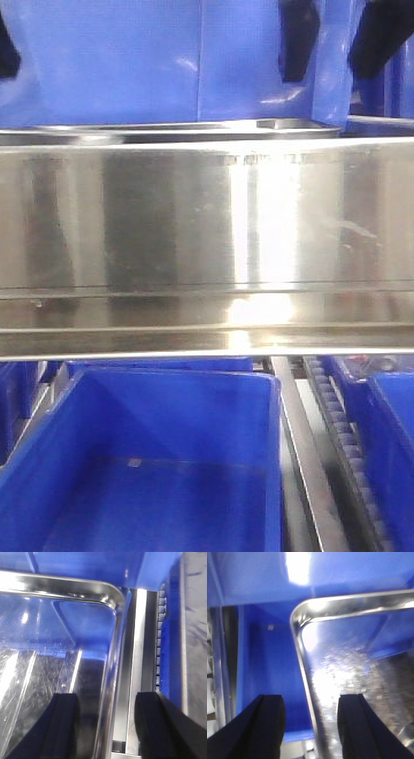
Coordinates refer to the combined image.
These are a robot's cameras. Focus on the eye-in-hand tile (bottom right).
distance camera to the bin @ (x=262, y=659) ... 742 millimetres
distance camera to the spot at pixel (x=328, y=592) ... 241 millimetres
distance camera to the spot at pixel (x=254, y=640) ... 763 millimetres
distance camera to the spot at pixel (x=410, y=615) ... 265 millimetres
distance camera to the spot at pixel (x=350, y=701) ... 107 millimetres
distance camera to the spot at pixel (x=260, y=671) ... 723 millimetres
